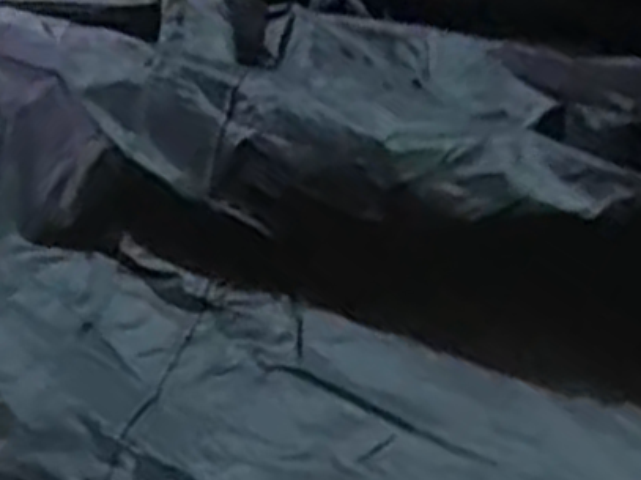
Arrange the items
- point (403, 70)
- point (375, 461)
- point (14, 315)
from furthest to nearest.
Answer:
point (403, 70) > point (14, 315) > point (375, 461)

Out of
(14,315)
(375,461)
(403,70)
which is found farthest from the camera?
(403,70)

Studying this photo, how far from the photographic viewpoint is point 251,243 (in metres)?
0.644

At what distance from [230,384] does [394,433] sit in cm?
8.5

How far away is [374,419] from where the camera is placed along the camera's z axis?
601mm

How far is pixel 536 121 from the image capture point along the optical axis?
0.650m

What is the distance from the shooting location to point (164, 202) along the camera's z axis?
2.130ft

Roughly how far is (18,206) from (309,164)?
0.183 m

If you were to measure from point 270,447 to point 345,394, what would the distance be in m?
0.052

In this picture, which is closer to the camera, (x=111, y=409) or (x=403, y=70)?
(x=111, y=409)

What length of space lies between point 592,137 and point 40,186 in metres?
0.304

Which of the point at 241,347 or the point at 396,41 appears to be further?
the point at 396,41

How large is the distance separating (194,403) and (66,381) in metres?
0.065

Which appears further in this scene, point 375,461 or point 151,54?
point 151,54

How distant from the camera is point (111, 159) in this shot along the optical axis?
2.178 ft

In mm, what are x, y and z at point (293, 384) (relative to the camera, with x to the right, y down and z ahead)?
(-14, 72, 615)

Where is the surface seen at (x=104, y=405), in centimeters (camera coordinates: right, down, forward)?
(-10.6, 8.1, 59.7)

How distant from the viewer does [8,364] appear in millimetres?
609

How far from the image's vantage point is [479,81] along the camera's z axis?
709 mm

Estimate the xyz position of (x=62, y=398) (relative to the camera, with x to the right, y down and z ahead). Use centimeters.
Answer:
(-12.7, 7.8, 59.6)

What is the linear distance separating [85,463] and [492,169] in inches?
9.26

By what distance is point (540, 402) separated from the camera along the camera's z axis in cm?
60.8

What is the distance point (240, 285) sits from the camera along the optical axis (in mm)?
653
